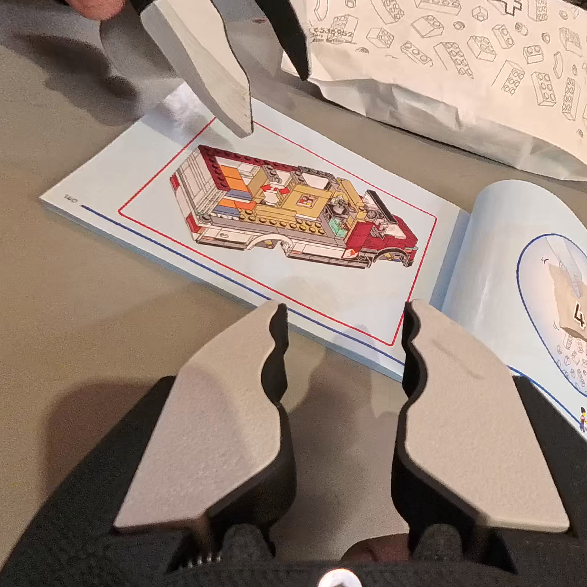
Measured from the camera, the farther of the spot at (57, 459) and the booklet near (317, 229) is the booklet near (317, 229).
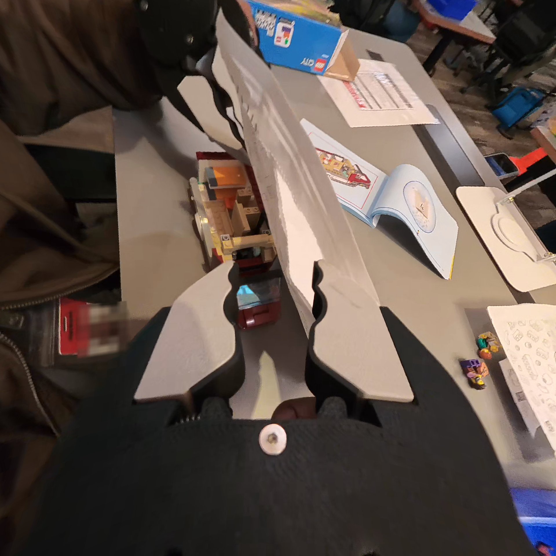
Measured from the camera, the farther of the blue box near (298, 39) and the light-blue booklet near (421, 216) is the blue box.
